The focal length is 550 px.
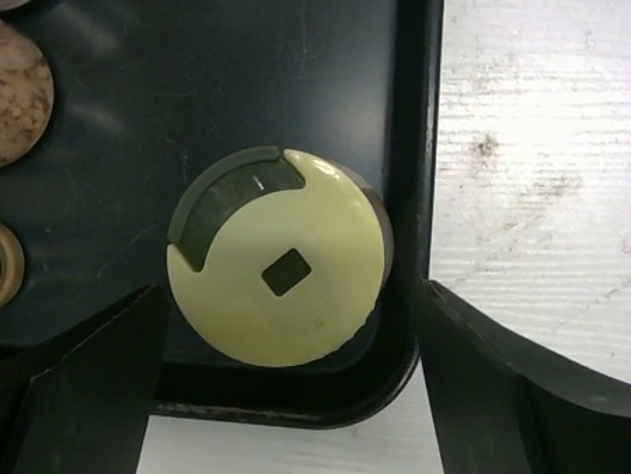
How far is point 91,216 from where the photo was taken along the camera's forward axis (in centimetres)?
23.0

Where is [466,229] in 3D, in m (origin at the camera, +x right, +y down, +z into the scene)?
(0.060, -0.003, 0.220)

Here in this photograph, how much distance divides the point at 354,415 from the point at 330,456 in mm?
34

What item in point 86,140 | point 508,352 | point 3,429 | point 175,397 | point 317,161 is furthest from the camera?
point 86,140

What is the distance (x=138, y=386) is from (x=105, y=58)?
0.158 meters

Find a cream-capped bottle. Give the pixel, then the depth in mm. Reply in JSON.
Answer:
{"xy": [278, 260], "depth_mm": 116}

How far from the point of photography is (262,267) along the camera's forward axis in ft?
0.381

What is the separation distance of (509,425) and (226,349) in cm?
6.2

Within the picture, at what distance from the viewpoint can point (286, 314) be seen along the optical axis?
4.65 inches

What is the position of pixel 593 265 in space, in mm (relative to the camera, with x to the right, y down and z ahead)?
(109, 11, 217)

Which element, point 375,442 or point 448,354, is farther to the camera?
point 375,442

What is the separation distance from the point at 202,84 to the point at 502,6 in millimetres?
125

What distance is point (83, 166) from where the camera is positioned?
0.755 feet

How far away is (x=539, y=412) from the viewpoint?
0.073 m

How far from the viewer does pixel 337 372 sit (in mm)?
222

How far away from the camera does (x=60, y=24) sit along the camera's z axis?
0.753ft

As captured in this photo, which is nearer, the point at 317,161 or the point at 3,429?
the point at 3,429

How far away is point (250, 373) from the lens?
223 millimetres
